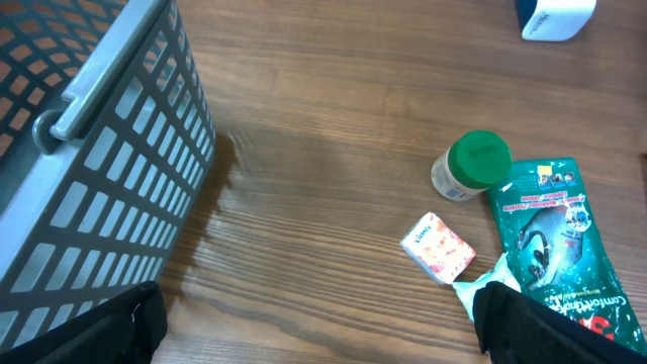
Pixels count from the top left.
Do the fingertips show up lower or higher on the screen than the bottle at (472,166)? The fingertips are lower in the picture.
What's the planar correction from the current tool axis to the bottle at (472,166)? You'd move 6.6 inches to the right and 2.9 inches down.
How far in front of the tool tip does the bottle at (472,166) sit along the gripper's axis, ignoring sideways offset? Estimated 10.5 inches.
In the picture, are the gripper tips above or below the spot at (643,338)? The gripper tips appear above the spot at (643,338) in the picture.
